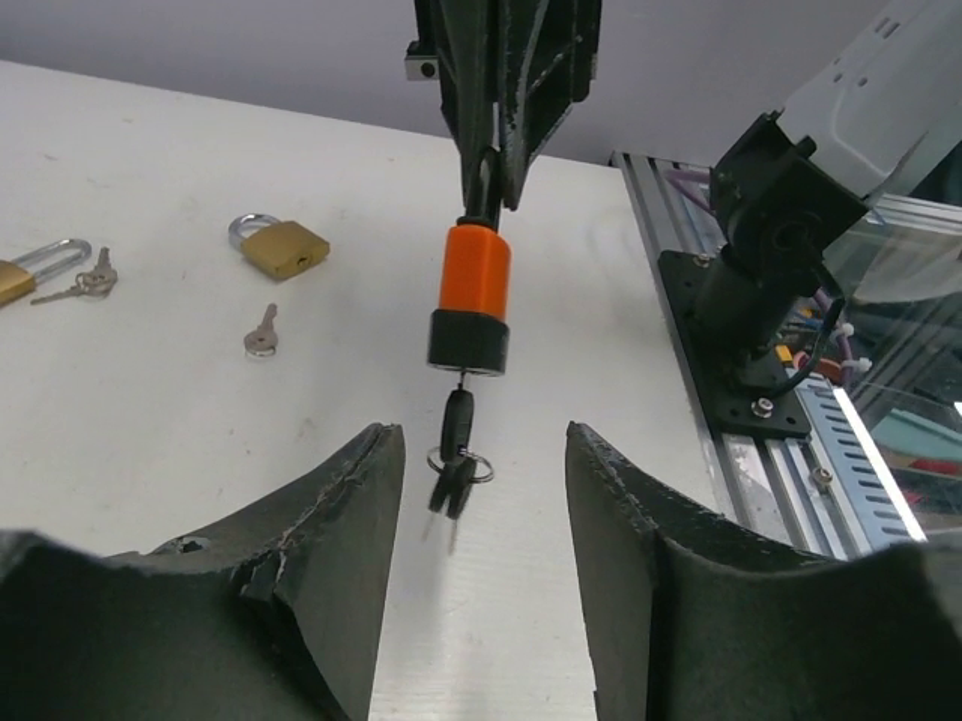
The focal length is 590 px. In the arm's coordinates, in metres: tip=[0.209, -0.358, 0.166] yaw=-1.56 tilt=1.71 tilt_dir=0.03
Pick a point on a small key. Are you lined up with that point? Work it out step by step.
Small key: pixel (262, 338)
Where the gripper would land, going straight down: (431, 664)
Offset right in the image ≈ -0.120 m
Offset up in the image ≈ 0.180 m
Image right, in the arm's axes = (cos(yaw), sin(yaw)) = (cos(-1.56), sin(-1.56)) = (0.011, -1.000)
Image up, in the arm's axes = (-sin(yaw), cos(yaw)) = (1.000, 0.011)
Move = offset right * image right + offset up * image up = -0.120 * (0.011, -1.000) + 0.180 * (1.000, 0.011) = (0.179, 0.122) m
New position = tip + move = (0.209, -0.358) + (0.179, 0.122) = (0.388, -0.236) m
Distance to move = sqrt(0.179^2 + 0.122^2) = 0.217 m
Lined up (within 0.02 m)? 0.217 >= 0.02, so no
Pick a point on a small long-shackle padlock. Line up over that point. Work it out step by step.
Small long-shackle padlock: pixel (18, 281)
Where the gripper would land, going straight down: (431, 664)
Offset right in the image ≈ -0.267 m
Offset up in the image ≈ 0.191 m
Image right, in the arm's axes = (cos(yaw), sin(yaw)) = (cos(-1.56), sin(-1.56)) = (0.011, -1.000)
Image up, in the arm's axes = (-sin(yaw), cos(yaw)) = (1.000, 0.011)
Move = offset right * image right + offset up * image up = -0.267 * (0.011, -1.000) + 0.191 * (1.000, 0.011) = (0.188, 0.269) m
New position = tip + move = (0.209, -0.358) + (0.188, 0.269) = (0.397, -0.089) m
Distance to move = sqrt(0.188^2 + 0.269^2) = 0.328 m
Lined up to begin with (within 0.02 m)? 0.328 >= 0.02, so no
